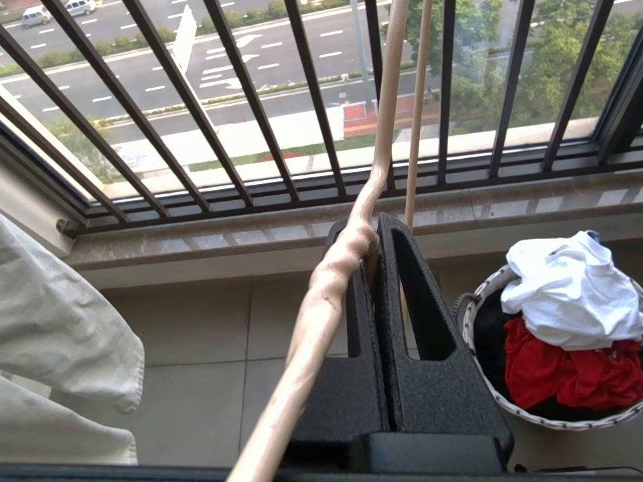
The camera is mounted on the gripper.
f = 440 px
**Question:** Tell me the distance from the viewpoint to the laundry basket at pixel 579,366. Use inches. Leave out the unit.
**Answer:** 32.8

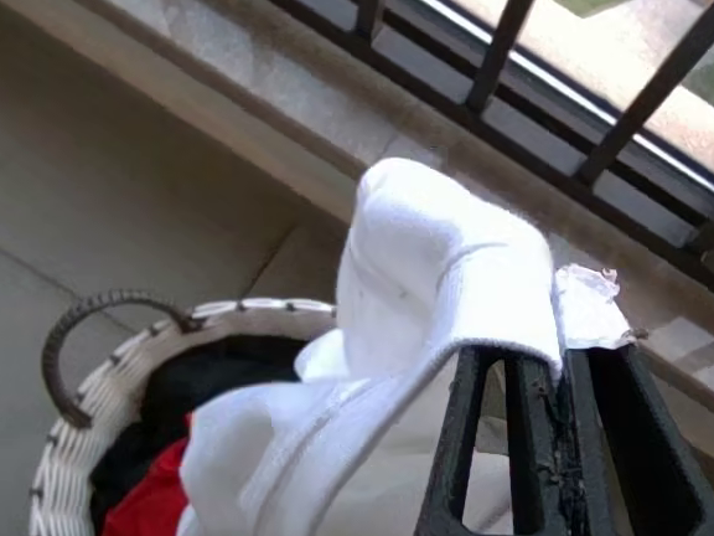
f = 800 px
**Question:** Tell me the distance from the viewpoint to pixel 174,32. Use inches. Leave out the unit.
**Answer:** 36.1

